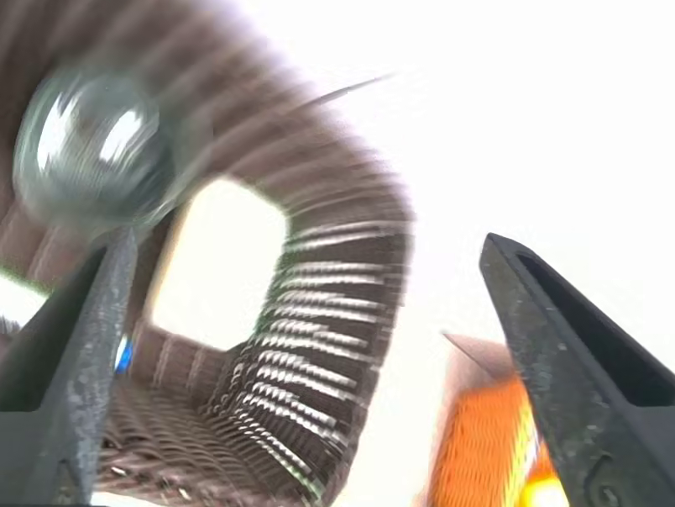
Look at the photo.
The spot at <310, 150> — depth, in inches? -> Roughly 11.9in
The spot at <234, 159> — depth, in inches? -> Roughly 12.8in
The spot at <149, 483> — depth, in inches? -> Roughly 8.6in
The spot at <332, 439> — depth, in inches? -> Roughly 12.0in
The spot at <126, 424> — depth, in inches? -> Roughly 9.5in
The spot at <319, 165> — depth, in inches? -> Roughly 12.3in
